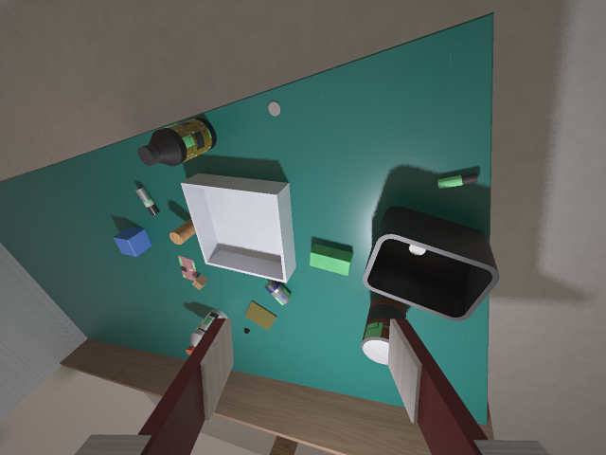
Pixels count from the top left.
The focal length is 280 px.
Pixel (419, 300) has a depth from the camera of 45.2cm.
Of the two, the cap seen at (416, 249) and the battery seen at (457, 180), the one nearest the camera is the battery.
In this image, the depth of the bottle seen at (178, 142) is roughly 44.2cm.
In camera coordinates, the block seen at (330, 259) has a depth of 53.7cm.
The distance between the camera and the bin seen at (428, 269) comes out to 50.3cm.
